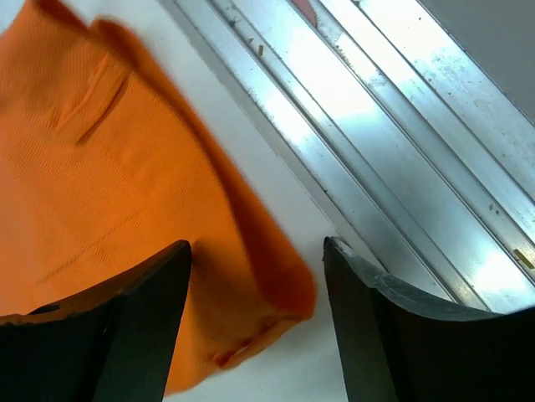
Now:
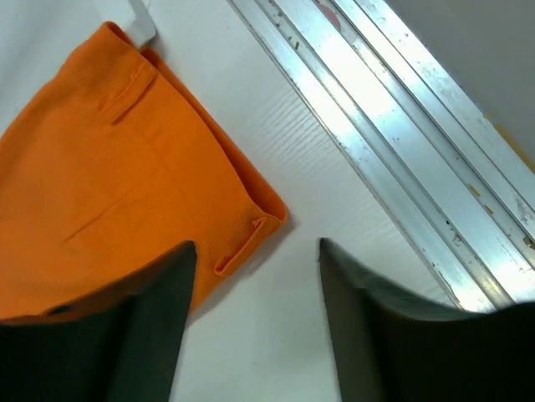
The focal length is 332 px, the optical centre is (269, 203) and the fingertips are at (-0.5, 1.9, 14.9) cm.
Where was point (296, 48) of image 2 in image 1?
[260, 54]
